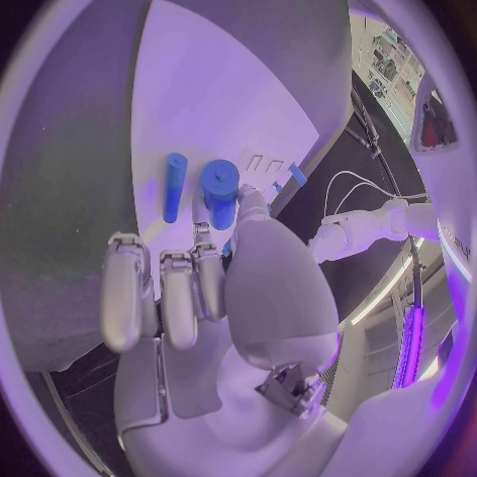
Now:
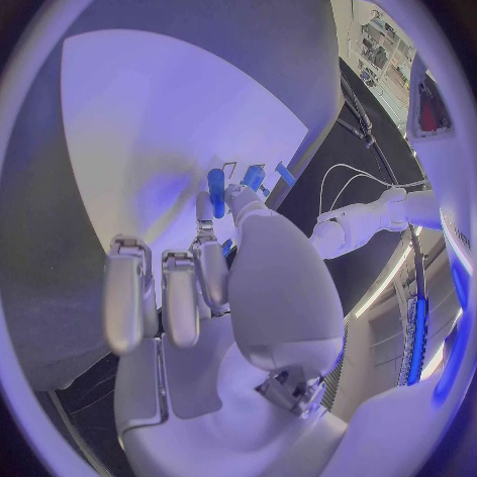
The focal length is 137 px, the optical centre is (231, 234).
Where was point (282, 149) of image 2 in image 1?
[296, 149]
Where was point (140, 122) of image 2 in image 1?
[199, 103]
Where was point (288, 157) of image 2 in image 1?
[300, 158]
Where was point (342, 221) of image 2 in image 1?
[344, 225]
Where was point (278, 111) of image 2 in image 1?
[298, 115]
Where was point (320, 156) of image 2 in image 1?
[328, 161]
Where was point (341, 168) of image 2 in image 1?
[346, 175]
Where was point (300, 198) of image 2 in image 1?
[306, 200]
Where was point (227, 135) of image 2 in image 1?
[258, 131]
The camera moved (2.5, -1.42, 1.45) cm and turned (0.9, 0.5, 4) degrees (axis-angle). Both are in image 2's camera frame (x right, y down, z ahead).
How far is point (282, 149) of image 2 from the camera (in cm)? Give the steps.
In image 1: (296, 149)
Lens distortion: too large to triangulate
Estimated depth ≈ 22.3 cm
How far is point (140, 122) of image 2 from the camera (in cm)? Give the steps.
In image 1: (199, 103)
Lens distortion: too large to triangulate
Estimated depth ≈ 5.6 cm
